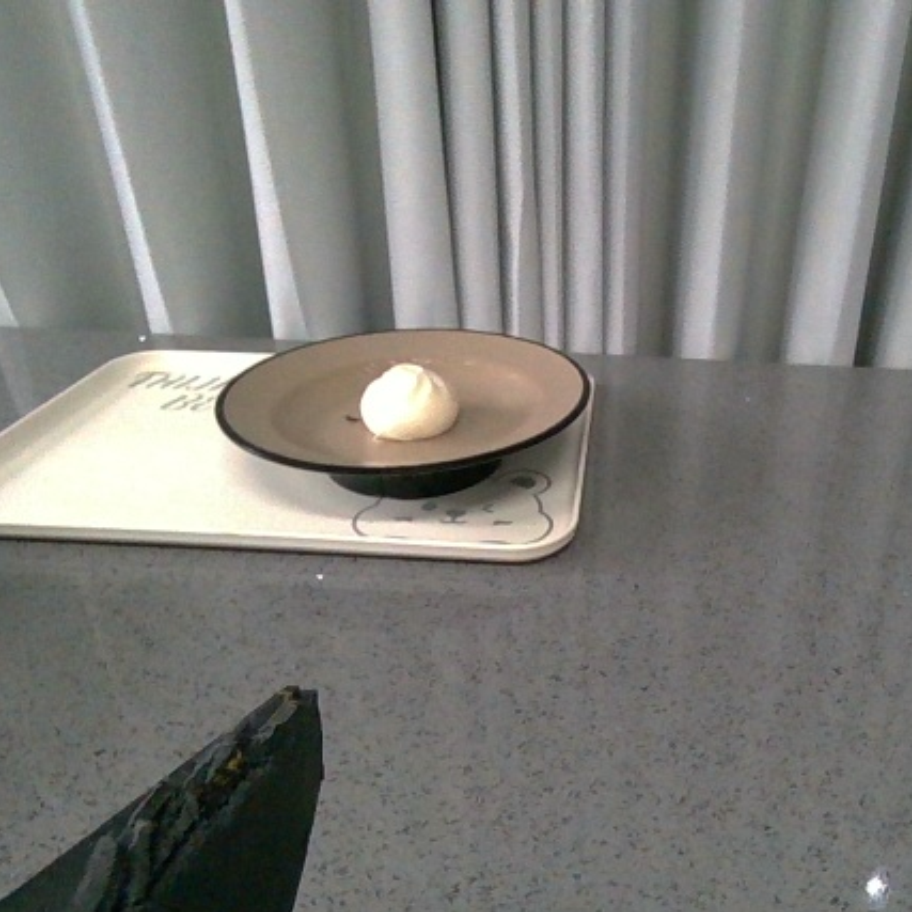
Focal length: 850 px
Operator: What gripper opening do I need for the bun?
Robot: It's about 5.7 cm across.
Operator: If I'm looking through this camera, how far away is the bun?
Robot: Its depth is about 50.1 cm.
